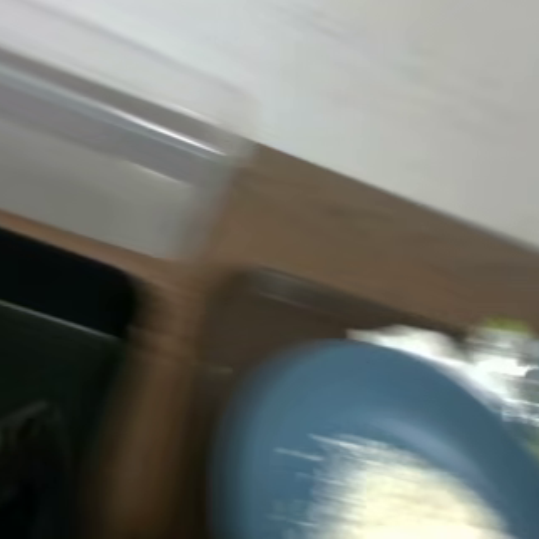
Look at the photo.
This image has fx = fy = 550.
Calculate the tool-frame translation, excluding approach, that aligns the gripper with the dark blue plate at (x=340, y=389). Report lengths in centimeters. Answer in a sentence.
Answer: You'd move 1.4 centimeters to the right and 15.0 centimeters down.
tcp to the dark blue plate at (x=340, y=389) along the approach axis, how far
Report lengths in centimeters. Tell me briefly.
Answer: Approximately 18.1 centimeters.
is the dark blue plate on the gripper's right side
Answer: Yes
